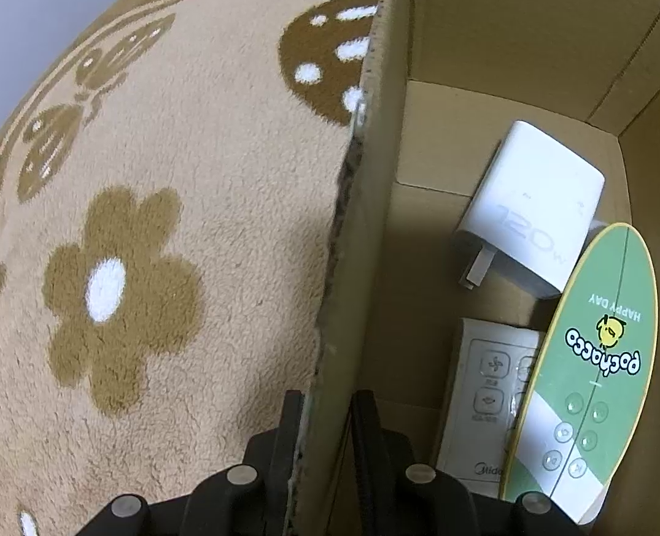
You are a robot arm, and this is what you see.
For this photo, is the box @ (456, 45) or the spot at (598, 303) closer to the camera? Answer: That would be the spot at (598, 303).
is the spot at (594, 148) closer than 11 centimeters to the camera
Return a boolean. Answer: False
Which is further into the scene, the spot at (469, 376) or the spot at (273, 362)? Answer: I'd go with the spot at (273, 362).
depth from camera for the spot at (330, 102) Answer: I'd say 19.0 centimeters.
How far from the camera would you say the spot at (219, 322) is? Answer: The spot at (219, 322) sits about 16.5 centimeters away.
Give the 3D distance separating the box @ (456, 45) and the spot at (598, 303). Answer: About 13.5 centimeters.
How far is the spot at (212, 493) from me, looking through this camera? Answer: Somewhere near 6.5 centimeters.
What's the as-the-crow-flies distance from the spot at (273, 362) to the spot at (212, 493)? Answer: About 9.2 centimeters, straight-line.
